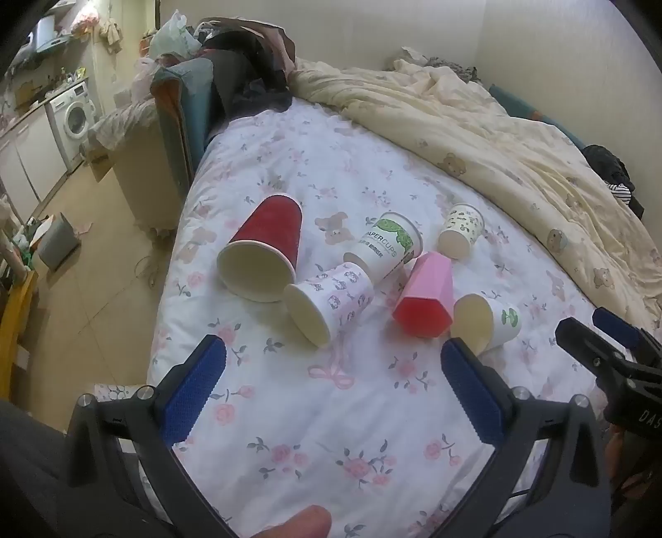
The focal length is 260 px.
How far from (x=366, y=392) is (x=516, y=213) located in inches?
18.47

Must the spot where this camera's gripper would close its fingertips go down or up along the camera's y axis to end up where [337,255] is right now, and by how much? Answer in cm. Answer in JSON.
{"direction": "up", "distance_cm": 4.9}

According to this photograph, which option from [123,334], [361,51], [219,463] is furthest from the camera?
[361,51]

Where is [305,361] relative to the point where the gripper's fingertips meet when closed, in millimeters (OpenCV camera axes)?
(-26, 61, 109)

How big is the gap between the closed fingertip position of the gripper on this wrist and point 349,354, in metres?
0.138

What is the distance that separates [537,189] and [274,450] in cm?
72.6

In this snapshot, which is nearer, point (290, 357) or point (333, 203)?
point (290, 357)

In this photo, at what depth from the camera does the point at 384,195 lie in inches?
17.49

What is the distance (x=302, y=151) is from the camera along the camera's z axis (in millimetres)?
494

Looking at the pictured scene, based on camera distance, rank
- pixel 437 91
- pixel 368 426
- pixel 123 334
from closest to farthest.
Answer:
pixel 368 426, pixel 123 334, pixel 437 91

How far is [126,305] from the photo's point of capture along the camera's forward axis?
0.714m

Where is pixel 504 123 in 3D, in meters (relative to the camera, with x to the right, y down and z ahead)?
(0.660, -0.545, 0.697)

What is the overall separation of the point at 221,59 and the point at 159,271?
30.00 inches

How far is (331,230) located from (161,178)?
639mm

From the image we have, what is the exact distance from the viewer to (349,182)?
44.9 centimetres

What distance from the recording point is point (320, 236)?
0.355m

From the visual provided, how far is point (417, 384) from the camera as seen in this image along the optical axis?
241 mm

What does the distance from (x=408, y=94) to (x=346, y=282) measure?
0.767 m

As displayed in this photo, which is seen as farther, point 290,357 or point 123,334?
point 123,334

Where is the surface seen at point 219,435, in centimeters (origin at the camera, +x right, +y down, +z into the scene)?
(-9.6, 14.4, 16.6)

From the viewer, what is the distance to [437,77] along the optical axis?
913 millimetres

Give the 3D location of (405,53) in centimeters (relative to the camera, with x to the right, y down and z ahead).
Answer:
(44.4, -129.2, 110.3)

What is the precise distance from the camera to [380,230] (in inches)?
11.66

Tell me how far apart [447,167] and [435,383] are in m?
0.467

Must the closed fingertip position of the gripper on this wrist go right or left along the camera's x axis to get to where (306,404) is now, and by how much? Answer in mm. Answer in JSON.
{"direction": "left", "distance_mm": 24}

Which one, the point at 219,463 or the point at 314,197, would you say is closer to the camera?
the point at 219,463

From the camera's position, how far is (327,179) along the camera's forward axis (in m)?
0.444
